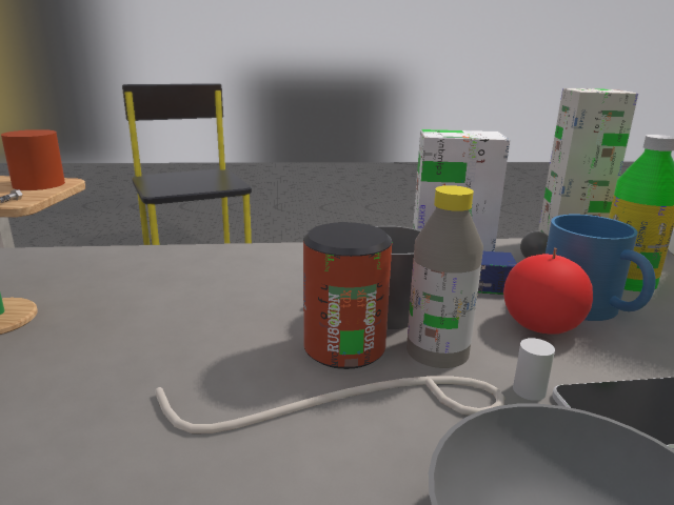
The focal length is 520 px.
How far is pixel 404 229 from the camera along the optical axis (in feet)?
1.752

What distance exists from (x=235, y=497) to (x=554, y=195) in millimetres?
558

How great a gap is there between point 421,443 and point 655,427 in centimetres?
16.7

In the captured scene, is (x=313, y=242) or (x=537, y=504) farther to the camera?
(x=313, y=242)

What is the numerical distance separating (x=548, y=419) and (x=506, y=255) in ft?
0.960

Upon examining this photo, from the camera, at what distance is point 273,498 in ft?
1.023

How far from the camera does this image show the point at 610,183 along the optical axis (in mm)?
649

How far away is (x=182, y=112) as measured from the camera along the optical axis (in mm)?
2304

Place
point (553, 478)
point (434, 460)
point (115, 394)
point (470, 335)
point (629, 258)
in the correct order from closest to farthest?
point (434, 460) → point (553, 478) → point (115, 394) → point (470, 335) → point (629, 258)

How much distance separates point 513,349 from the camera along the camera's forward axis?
474mm

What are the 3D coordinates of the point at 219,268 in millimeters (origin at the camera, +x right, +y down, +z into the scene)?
(-144, 20, 635)

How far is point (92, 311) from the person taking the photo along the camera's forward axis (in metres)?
0.526

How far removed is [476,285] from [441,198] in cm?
8.0

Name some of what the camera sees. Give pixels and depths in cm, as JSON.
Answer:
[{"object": "cylinder", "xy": [533, 368], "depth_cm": 39.5}, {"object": "box", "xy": [587, 153], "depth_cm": 63.8}, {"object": "mug", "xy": [602, 260], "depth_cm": 50.4}, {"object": "bottle", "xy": [648, 205], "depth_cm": 56.2}]

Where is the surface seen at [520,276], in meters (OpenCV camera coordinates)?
(0.172, 0.022, 0.484)

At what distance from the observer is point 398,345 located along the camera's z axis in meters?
0.477

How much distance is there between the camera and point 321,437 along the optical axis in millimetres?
362

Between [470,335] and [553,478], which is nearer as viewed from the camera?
[553,478]
